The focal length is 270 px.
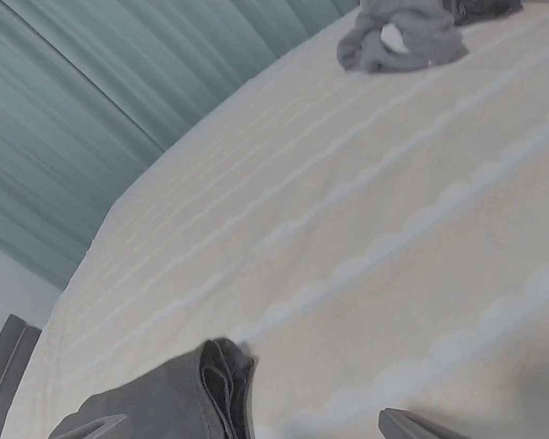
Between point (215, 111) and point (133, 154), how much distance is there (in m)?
0.667

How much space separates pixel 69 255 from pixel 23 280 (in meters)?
0.524

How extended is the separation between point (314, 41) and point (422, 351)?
1094mm

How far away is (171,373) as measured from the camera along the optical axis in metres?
0.155

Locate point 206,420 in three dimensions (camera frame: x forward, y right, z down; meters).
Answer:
(0.124, -0.037, 0.112)

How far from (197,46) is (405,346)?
5.053 feet

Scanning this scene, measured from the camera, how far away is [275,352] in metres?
0.155

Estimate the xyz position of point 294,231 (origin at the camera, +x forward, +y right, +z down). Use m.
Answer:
(0.228, 0.017, 0.010)

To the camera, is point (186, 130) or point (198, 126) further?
point (186, 130)

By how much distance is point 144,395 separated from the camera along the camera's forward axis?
158 millimetres

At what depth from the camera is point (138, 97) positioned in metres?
1.333

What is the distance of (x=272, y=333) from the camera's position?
6.52 inches

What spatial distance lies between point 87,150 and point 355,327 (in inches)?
69.95

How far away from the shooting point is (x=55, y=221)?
1.601 meters

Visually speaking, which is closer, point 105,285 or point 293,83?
point 105,285

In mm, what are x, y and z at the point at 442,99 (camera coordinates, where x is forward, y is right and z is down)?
(238, 159, -120)

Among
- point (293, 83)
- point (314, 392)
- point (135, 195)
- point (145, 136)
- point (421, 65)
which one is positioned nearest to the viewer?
point (314, 392)

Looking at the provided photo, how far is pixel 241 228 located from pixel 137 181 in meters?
1.143

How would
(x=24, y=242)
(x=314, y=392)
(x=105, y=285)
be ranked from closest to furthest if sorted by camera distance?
(x=314, y=392) < (x=105, y=285) < (x=24, y=242)

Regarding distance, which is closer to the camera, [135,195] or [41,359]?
[41,359]

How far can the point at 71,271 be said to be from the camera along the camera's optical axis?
1835mm

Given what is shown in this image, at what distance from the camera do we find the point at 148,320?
10.69 inches

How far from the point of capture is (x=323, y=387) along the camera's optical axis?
122mm
